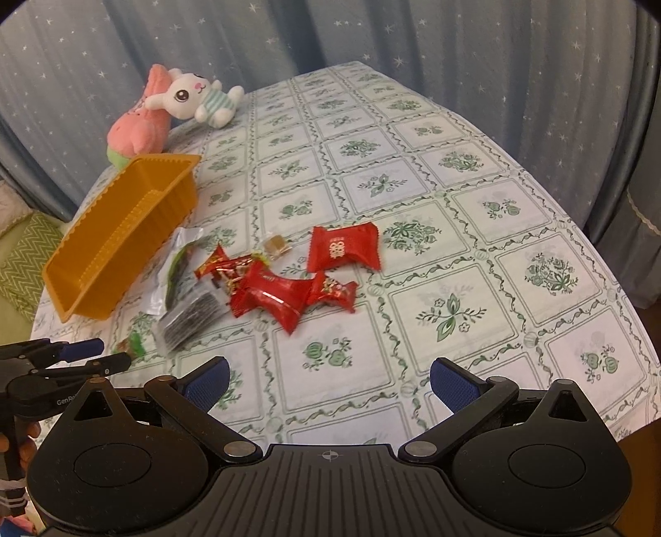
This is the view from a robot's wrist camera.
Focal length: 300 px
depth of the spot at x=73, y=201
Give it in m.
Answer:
1.051 m
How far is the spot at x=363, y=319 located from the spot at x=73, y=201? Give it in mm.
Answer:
1547 mm
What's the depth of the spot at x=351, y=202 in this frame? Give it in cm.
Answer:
32.5 cm
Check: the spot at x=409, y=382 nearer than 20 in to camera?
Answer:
Yes
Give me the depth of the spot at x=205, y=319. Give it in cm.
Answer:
26.8 cm
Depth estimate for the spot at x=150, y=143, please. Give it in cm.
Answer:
45.6 cm
